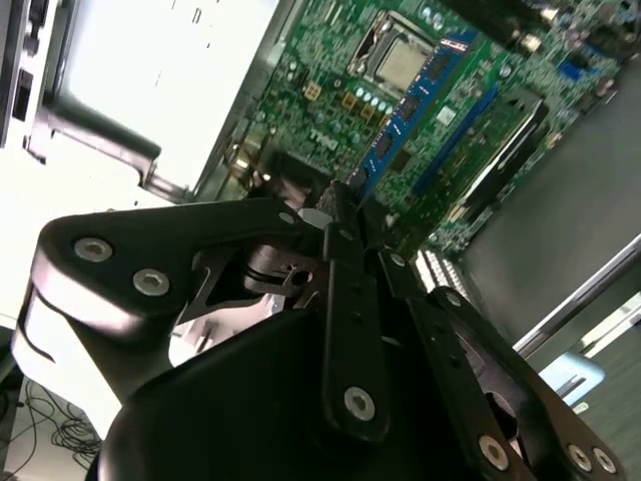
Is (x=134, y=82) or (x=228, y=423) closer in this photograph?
(x=228, y=423)

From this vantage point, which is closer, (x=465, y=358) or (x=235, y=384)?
(x=235, y=384)

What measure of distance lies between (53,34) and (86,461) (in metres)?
2.24

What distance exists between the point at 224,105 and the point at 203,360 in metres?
0.16

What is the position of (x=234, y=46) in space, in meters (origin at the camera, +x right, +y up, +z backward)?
(-0.039, 0.088, -0.182)

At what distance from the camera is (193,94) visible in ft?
0.63

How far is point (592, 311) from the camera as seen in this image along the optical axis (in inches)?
9.95

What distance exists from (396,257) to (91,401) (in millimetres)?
93

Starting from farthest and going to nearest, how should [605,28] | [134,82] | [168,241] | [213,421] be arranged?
[605,28] → [134,82] → [168,241] → [213,421]

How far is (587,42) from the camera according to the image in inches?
12.03

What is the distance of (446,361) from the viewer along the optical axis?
8.5 centimetres

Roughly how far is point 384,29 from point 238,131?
14.5 cm

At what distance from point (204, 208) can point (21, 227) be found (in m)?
0.41

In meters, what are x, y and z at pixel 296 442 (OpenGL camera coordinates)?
(-0.004, -0.033, -0.063)

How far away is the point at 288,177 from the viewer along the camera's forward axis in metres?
0.29

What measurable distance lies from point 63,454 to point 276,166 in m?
2.16

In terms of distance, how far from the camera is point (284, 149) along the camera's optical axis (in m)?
0.35

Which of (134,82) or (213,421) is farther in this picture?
(134,82)

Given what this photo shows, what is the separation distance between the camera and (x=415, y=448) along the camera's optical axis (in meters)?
0.07

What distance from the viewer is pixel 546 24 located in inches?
11.27

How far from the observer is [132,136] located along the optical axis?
20.2cm

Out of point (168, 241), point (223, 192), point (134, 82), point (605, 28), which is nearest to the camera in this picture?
point (168, 241)

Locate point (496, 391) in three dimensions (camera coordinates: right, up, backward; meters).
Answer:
(0.046, -0.040, -0.103)
